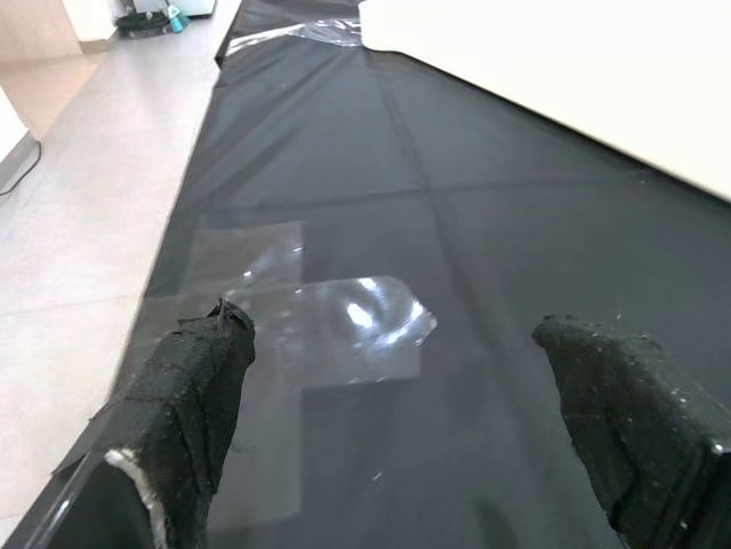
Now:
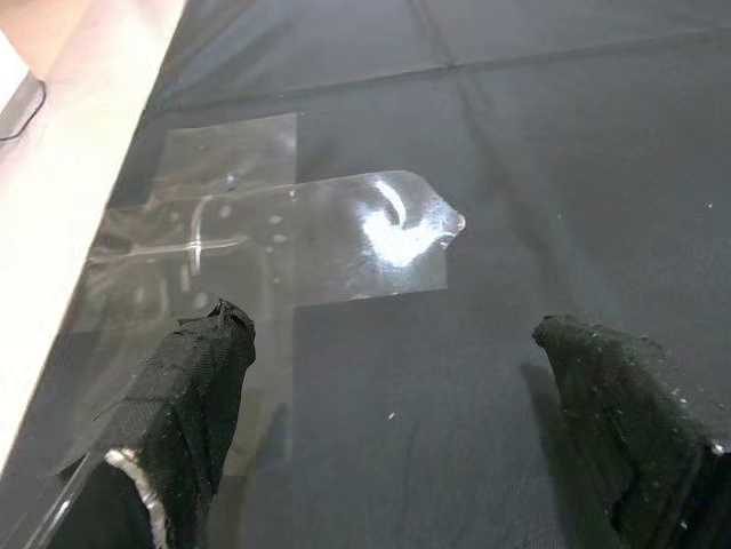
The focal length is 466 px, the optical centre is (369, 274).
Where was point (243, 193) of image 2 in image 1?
[259, 290]
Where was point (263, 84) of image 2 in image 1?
[273, 194]
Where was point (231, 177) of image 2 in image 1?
[248, 275]
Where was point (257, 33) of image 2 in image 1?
[268, 148]
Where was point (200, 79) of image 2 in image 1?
[220, 186]
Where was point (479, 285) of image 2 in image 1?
[445, 375]
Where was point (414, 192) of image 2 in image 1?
[395, 295]
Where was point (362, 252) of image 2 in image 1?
[355, 344]
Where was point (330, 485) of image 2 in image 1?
[330, 533]
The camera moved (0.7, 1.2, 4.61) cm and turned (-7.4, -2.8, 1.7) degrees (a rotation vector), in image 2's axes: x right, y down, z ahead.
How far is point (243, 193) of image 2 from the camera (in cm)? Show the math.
Same point in image 1: (259, 290)
Lens distortion: small
Without the rotation = (259, 290) rotated by (7.4, 2.8, -1.7) degrees = (282, 233)
Shift in y = 233 - 193 = 40 px
Pixels from centre = 233 - 274 = -41 px
Depth = (focal length × move down - pixels from centre × move ahead) / shift = (466 × 1.2 - (-41) × 4.61) / 40 = (559.2 - (-189.01)) / 40 = 748.21 / 40 = 18.7 cm
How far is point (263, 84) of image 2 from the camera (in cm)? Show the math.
Same point in image 1: (273, 194)
Lens distortion: small
Without the rotation = (273, 194) rotated by (7.4, 2.8, -1.7) degrees = (291, 134)
Shift in y = 134 - 84 = 50 px
Pixels from centre = 134 - 274 = -140 px
Depth = (focal length × move down - pixels from centre × move ahead) / shift = (466 × 1.2 - (-140) × 4.61) / 50 = (559.2 - (-645.4)) / 50 = 1204.6 / 50 = 24.1 cm
